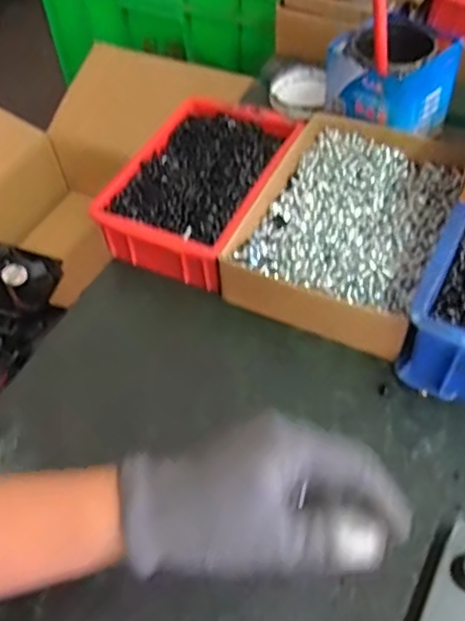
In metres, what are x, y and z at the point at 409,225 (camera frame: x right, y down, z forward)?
(0.157, -0.075, 0.524)

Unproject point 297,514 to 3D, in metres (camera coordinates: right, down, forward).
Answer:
(0.031, 0.097, 0.277)

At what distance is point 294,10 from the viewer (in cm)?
72.2

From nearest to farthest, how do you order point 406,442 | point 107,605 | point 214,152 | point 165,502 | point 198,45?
point 165,502
point 107,605
point 406,442
point 214,152
point 198,45

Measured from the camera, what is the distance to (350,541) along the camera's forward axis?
10.86 inches

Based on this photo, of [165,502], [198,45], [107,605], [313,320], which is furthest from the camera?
[198,45]

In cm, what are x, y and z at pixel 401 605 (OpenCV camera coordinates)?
(10.6, 18.4, 36.2)

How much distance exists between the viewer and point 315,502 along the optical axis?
28.0cm

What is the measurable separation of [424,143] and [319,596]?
418 millimetres

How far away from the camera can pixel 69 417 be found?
45.6cm

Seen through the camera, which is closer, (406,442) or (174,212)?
(406,442)

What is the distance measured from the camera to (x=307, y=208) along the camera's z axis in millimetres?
537

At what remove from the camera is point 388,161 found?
570mm

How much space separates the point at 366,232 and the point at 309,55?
0.34 metres

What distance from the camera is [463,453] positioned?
0.42 metres

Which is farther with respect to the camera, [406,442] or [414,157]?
[414,157]

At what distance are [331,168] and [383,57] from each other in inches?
4.12

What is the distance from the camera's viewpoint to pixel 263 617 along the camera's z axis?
364 mm

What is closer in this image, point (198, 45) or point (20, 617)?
point (20, 617)

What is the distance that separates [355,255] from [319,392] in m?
0.12

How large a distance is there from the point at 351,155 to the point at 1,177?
0.50 metres

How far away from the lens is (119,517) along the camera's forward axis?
0.927ft

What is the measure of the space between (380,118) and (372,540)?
1.369ft
